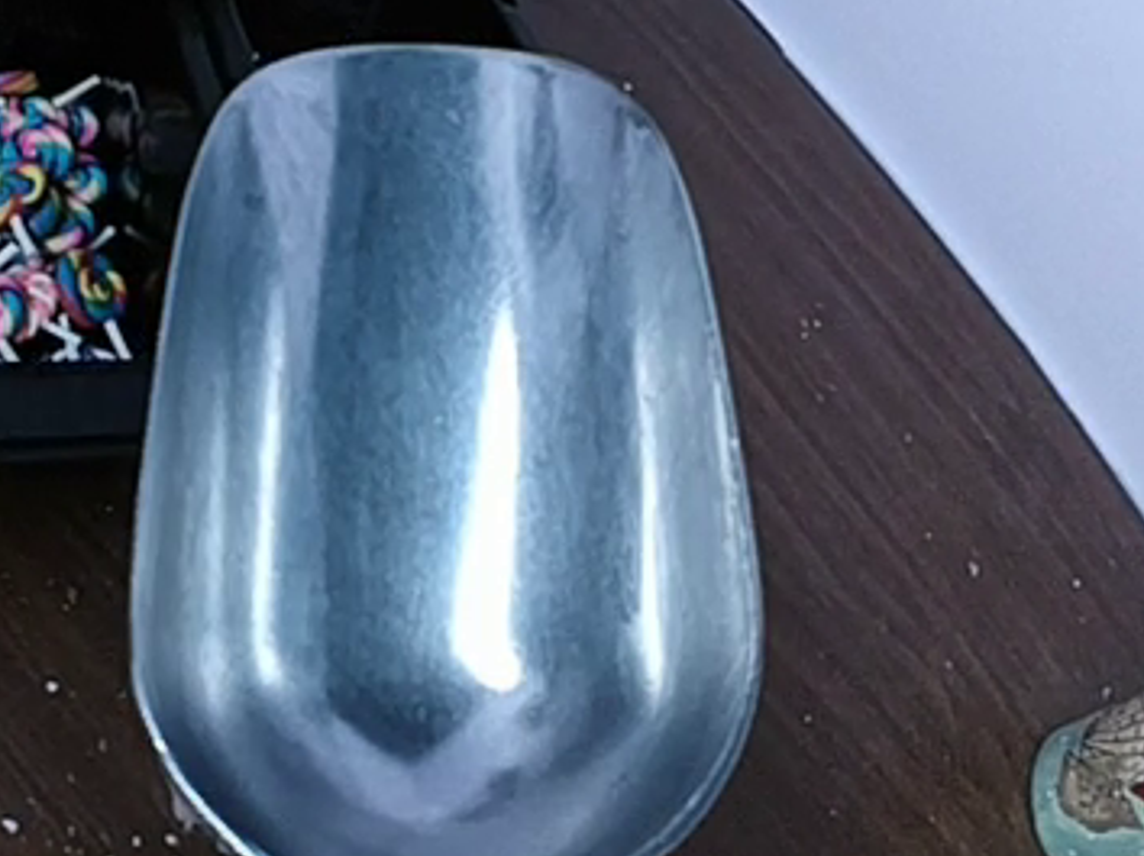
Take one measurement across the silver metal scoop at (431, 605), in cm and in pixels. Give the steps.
Physical size ≈ 5.9 cm
Edge pixels: (134, 605), (761, 605)
Size in pixels = 761 - 134 = 627 px
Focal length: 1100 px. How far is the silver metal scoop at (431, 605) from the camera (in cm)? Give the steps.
Distance = focal length × physical size / size in pixels = 1100 × 5.9 / 627 = 10.4 cm
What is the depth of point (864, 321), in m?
0.506
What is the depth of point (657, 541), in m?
0.107
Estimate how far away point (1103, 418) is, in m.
0.561
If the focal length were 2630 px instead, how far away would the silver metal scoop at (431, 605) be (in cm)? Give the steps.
Distance = focal length × physical size / size in pixels = 2630 × 5.9 / 627 = 24.7 cm
